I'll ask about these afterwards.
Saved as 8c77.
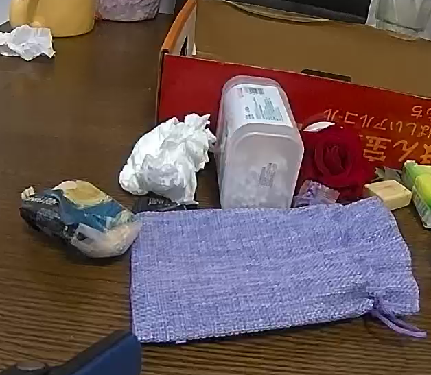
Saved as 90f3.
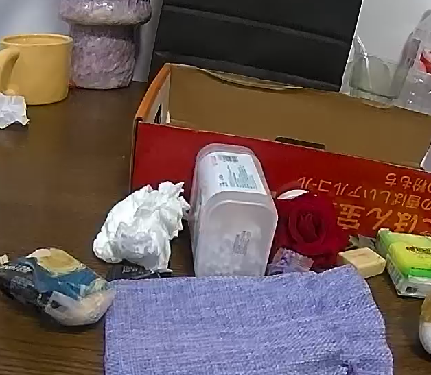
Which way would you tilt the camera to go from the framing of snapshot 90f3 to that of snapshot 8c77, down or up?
down

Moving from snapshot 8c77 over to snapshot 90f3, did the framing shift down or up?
up

